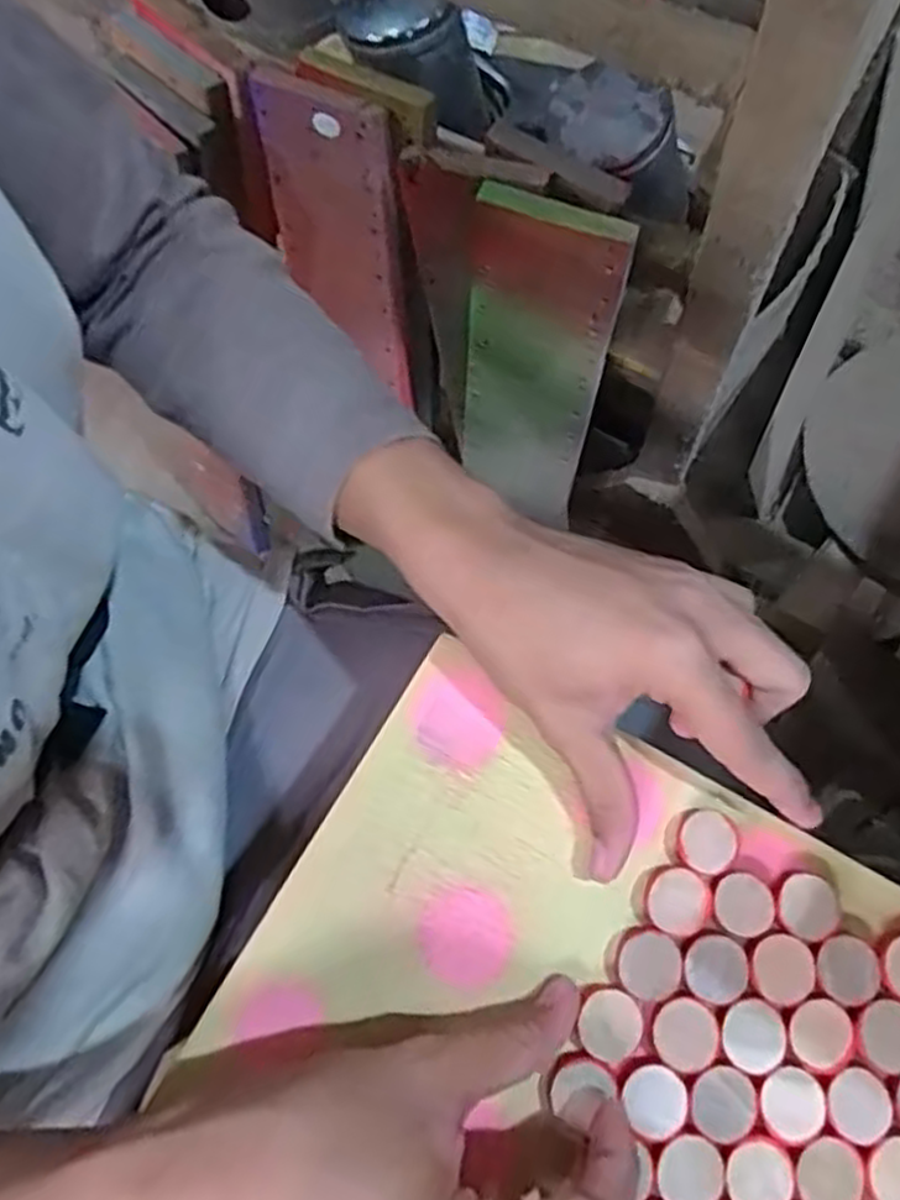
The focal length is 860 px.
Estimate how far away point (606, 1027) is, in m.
0.289
